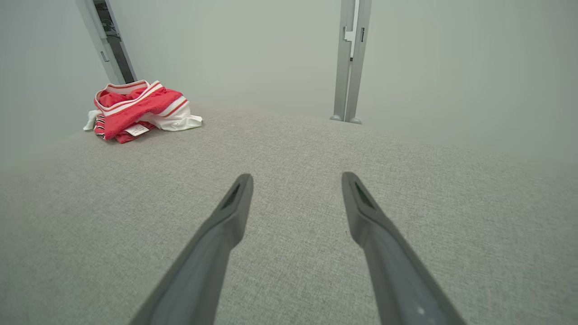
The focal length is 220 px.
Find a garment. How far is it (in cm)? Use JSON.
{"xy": [139, 100], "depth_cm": 39.4}
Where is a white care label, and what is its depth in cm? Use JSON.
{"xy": [135, 130], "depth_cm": 37.3}
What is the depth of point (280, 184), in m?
0.264
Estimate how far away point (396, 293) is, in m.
0.057
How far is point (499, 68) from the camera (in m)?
0.521
